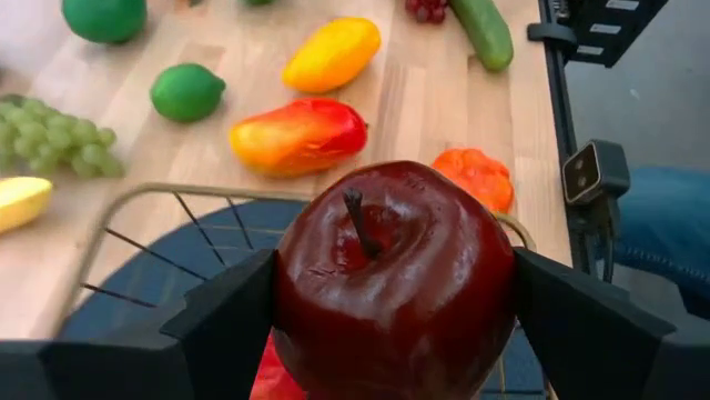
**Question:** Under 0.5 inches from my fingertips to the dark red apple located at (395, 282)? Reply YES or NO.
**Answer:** NO.

